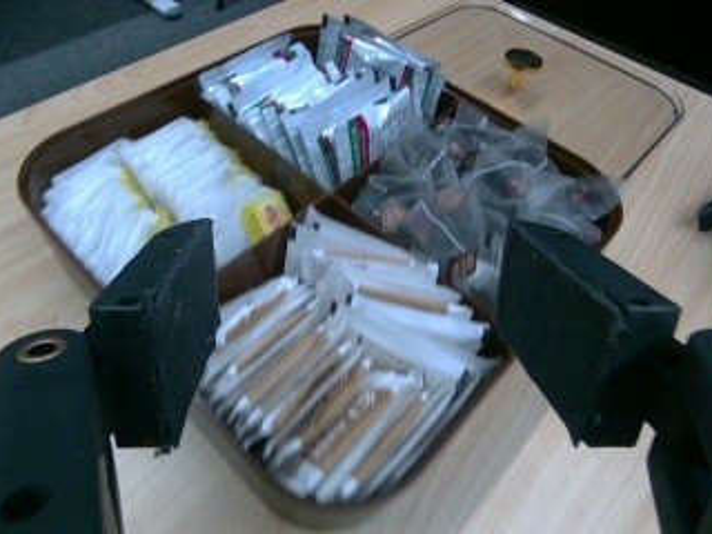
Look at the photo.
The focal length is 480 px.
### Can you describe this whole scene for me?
A brown tray split into four compartments sits on a light wood-grain table, with each section holding a different kind of small packet. A clear lid with a gold-coloured knob lies behind it. Two dark gripper fingers reach in from the left and right sides of the view.

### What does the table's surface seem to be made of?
Light wood or wood-effect laminate

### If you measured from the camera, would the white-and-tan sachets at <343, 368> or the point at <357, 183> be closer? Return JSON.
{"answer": "white-and-tan sachets at <343, 368>"}

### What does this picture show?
It shows a gripper's view of a divided brown tray filled with assorted small packets on a table.

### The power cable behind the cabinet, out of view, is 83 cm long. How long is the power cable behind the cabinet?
The power cable is 83 cm long.

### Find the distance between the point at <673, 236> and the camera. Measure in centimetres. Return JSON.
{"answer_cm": 35.7}

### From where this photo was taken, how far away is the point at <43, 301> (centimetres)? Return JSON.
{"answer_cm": 26.3}

